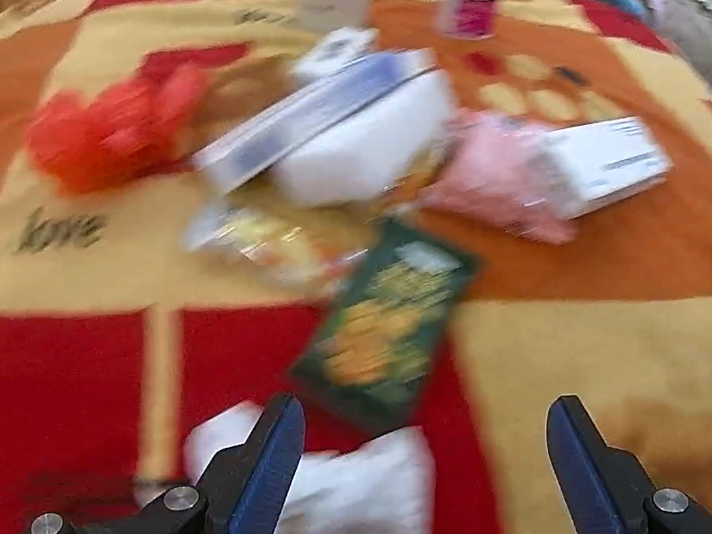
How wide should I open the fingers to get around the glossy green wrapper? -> roughly 0.048 m
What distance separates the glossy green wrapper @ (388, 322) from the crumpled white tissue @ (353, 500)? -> roughly 0.078 m
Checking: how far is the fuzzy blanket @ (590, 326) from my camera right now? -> roughly 0.230 m
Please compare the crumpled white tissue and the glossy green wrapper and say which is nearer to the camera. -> the crumpled white tissue
